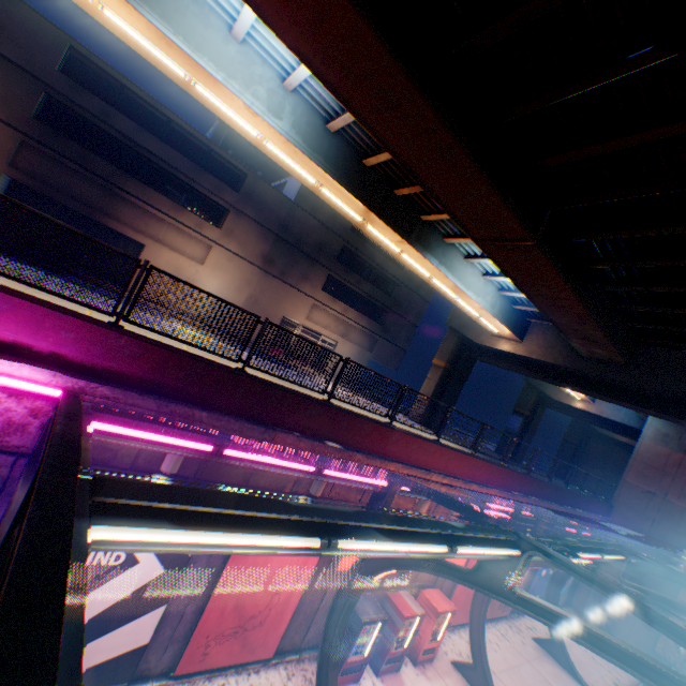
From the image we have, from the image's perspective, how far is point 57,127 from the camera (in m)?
20.4

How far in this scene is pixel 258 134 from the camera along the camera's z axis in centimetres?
1144

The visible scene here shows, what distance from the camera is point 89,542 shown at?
1.78m

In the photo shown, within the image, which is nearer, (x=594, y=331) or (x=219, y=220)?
(x=594, y=331)

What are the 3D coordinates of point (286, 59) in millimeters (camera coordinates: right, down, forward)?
(-1612, -8124, 9828)

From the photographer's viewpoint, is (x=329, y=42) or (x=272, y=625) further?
(x=272, y=625)

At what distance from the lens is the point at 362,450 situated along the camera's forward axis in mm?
9469

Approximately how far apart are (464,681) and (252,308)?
80.9 feet

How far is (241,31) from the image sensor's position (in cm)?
926

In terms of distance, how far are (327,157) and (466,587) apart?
58.2 ft

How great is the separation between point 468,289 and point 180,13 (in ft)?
48.5

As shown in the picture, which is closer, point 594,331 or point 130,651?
point 130,651

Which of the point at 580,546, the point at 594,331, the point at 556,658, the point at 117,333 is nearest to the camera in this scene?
the point at 117,333

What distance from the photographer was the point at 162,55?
382 inches

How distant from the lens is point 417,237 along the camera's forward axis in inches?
583

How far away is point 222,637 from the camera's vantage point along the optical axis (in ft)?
27.0

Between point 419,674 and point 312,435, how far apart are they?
9.69m

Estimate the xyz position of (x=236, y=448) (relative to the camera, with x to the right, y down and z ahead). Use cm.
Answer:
(-198, 196, 636)

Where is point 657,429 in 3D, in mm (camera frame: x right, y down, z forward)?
(20809, 5707, 22688)

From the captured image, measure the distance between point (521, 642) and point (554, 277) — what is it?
54.6 feet

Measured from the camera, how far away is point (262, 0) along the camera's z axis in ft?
21.5

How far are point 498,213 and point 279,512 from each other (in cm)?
959

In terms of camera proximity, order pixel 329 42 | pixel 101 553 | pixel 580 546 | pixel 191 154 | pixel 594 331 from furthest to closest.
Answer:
1. pixel 191 154
2. pixel 594 331
3. pixel 580 546
4. pixel 329 42
5. pixel 101 553
